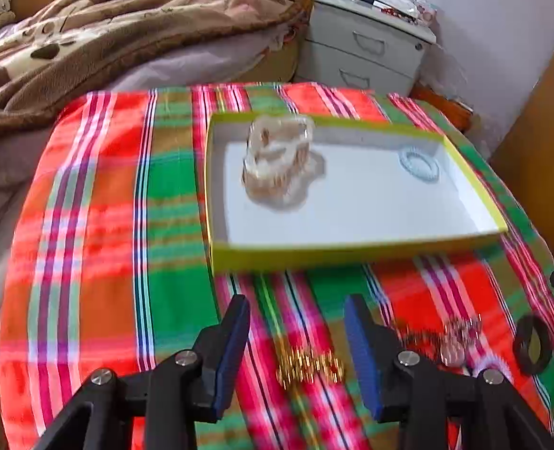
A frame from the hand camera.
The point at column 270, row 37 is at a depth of 0.672 m.
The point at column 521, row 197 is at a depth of 0.860 m.
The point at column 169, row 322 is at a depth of 0.166 m.
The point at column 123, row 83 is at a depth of 0.394 m.
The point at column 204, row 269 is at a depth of 0.193 m.
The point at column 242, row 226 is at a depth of 0.217 m.
